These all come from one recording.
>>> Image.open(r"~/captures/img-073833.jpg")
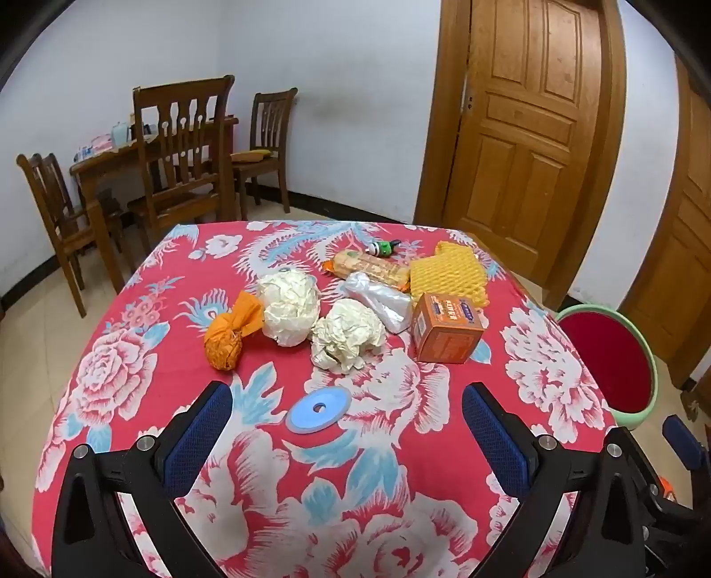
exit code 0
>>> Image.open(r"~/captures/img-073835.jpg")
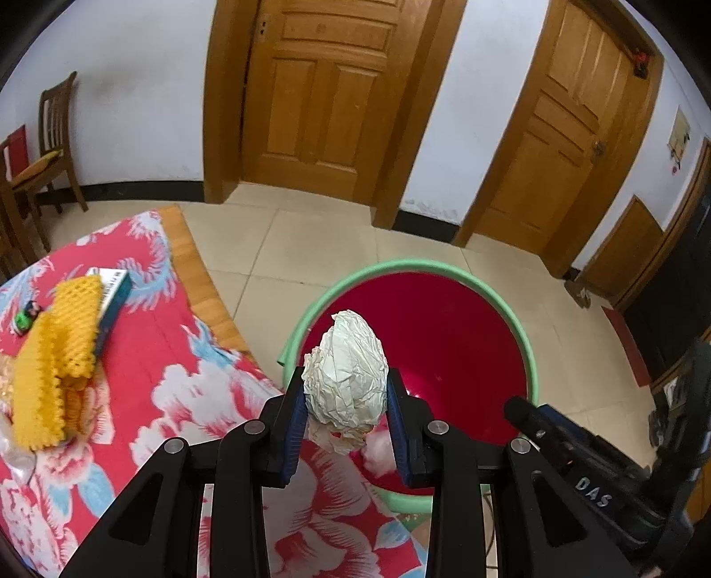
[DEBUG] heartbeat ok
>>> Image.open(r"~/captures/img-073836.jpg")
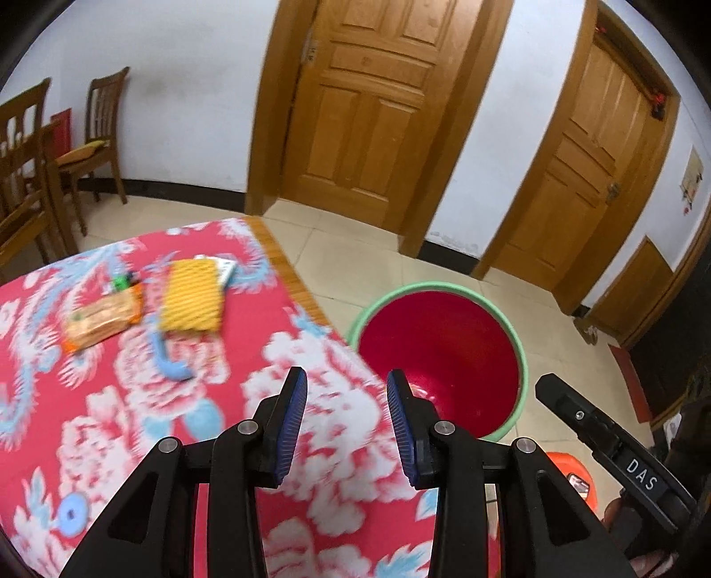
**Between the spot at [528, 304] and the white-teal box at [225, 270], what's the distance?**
176.9 centimeters

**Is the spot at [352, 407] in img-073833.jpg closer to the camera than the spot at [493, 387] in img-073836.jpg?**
yes

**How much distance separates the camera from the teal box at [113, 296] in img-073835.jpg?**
16.0 centimeters

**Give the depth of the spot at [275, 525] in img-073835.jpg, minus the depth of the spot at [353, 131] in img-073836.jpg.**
-115.1 centimeters

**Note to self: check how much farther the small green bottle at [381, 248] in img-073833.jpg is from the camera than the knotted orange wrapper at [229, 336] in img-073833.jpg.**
15.2 centimeters

